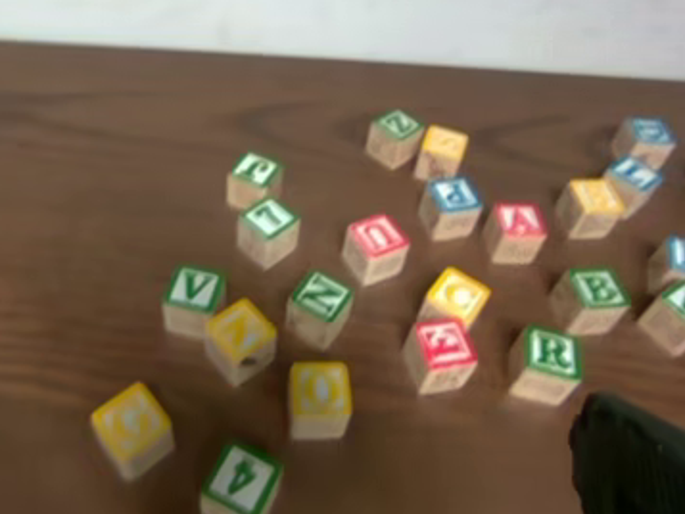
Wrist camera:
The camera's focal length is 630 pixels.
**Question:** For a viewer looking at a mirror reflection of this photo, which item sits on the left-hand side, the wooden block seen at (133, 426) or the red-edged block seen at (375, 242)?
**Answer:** The red-edged block

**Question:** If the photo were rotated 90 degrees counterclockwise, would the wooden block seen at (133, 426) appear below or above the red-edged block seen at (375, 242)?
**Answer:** Below

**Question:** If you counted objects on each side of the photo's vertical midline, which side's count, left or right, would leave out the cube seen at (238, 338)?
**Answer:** Right

